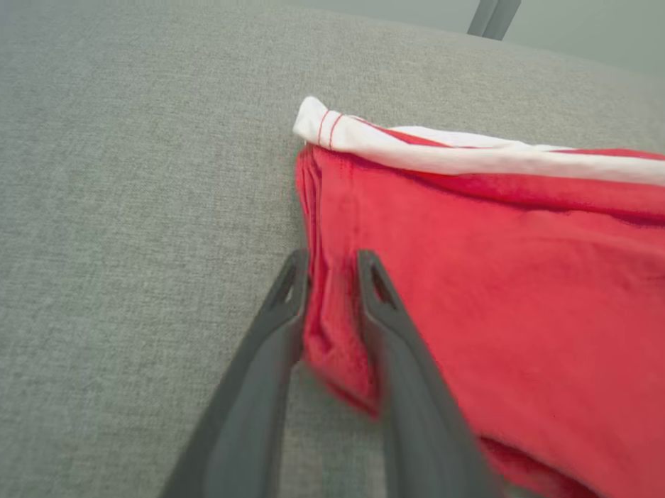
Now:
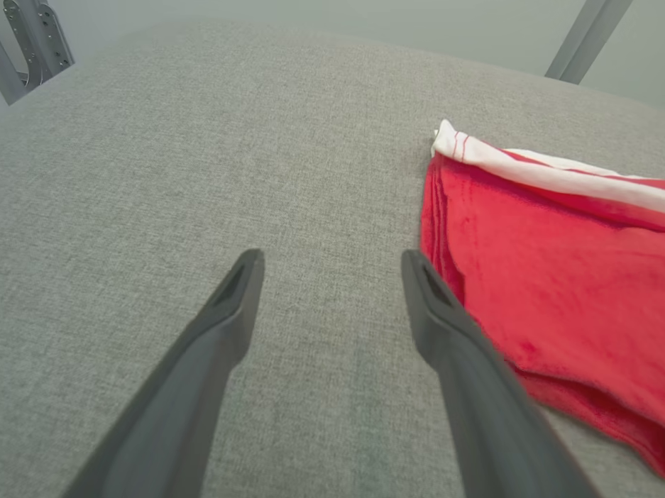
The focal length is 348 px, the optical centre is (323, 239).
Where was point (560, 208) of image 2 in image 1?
[454, 197]
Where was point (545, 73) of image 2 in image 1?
[467, 28]
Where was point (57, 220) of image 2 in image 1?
out of view
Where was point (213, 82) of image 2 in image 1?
[36, 70]
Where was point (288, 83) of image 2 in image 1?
[135, 62]
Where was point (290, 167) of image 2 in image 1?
[116, 177]
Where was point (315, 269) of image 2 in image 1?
[130, 322]
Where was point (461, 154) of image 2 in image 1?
[328, 140]
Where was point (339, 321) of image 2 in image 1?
[156, 395]
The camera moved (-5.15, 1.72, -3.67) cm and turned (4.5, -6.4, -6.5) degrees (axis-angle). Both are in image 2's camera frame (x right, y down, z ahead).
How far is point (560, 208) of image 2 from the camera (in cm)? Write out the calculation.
Same point in image 1: (454, 197)
Lens distortion: small
Without the rotation = (454, 197) rotated by (-4.5, 6.4, 6.5) degrees = (502, 241)
Parallax in x = 502 - 560 = -58 px
Pixels from centre = 502 - 323 = 179 px
Depth = (focal length * move right - pixels from centre * move ahead) / parallax = (348 * (-5.15) - 179 * (-3.67)) / (-58) = (-1792.2 - (-656.93)) / (-58) = -1135.27 / (-58) = 19.6 cm
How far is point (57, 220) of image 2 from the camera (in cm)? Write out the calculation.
Same point in image 1: out of view, so can't triangulate
Estimated depth ~ 16.2 cm
